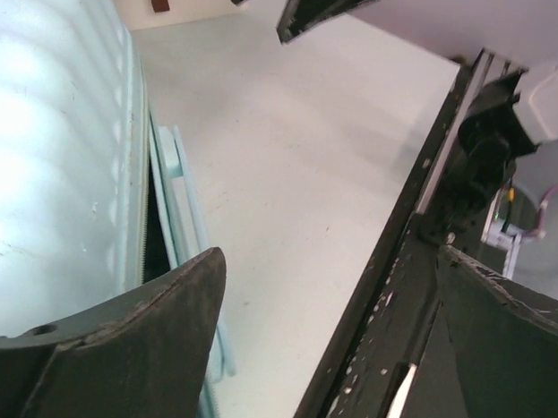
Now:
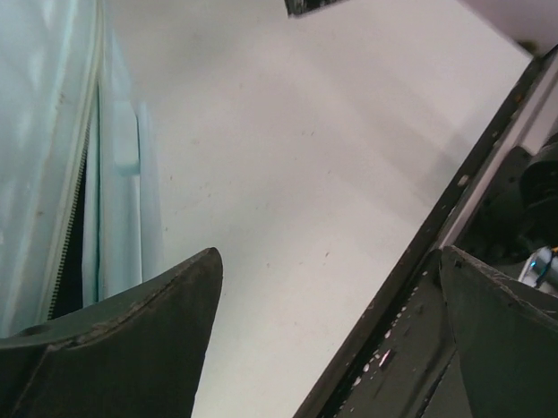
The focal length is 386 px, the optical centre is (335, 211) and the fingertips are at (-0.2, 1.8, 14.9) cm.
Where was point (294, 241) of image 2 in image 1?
[299, 223]
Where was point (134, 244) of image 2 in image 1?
[190, 230]
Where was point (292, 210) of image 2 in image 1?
[293, 202]
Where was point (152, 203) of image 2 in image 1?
[192, 198]
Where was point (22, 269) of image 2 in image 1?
[125, 253]
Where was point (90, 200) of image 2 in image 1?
[160, 197]
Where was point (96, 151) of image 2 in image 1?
[156, 161]
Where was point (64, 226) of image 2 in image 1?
[142, 220]
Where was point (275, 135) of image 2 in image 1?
[270, 151]
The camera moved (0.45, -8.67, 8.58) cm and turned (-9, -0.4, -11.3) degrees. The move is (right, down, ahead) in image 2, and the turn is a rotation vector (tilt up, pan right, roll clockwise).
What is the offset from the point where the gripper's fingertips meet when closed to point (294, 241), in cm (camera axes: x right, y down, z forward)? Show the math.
In image 1: (299, 223)
Lens distortion: small
With the camera's turn undone = (299, 223) rotated by (9, 0.4, 11.3) degrees = (306, 155)
Parallax in y = 155 - 241 = -86 px
Pixels from centre = 155 - 211 = -56 px
Depth = (focal length * move down - pixels from centre * move ahead) / parallax = (386 * (-8.67) - (-56) * 8.58) / (-86) = (-3346.62 - (-480.48)) / (-86) = -2866.14 / (-86) = 33.3 cm
Right of the camera = (x - centre x) * depth / focal length = (294 - 335) * 33.3 / 386 = -3.5 cm
Down from the camera = (y - centre y) * depth / focal length = (241 - 211) * 33.3 / 386 = 2.6 cm
From the fingertips = (right, down, depth) - fingertips = (-3.5, 2.6, 33.3) - (-0.2, 1.8, 14.9) = (-3.3, 0.8, 18.4) cm
If I closed now, would that point be between the fingertips? no
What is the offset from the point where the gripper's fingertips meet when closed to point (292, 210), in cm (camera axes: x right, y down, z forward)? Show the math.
In image 1: (293, 202)
Lens distortion: small
With the camera's turn undone = (293, 202) rotated by (9, 0.4, 11.3) degrees = (304, 133)
Parallax in y = 133 - 210 = -77 px
Pixels from centre = 133 - 211 = -78 px
Depth = (focal length * move down - pixels from centre * move ahead) / parallax = (386 * (-8.67) - (-78) * 8.58) / (-77) = (-3346.62 - (-669.24)) / (-77) = -2677.38 / (-77) = 34.8 cm
Right of the camera = (x - centre x) * depth / focal length = (292 - 335) * 34.8 / 386 = -3.9 cm
Down from the camera = (y - centre y) * depth / focal length = (210 - 211) * 34.8 / 386 = -0.1 cm
From the fingertips = (right, down, depth) - fingertips = (-3.9, -0.1, 34.8) - (-0.2, 1.8, 14.9) = (-3.7, -1.9, 19.9) cm
If I closed now, would that point be between the fingertips? no
